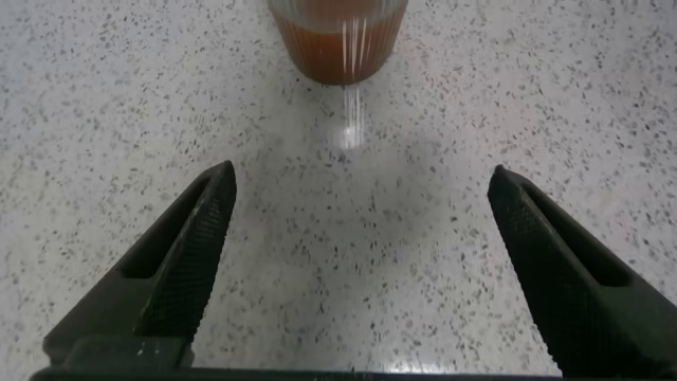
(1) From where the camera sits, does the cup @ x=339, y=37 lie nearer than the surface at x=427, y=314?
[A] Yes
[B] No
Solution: A
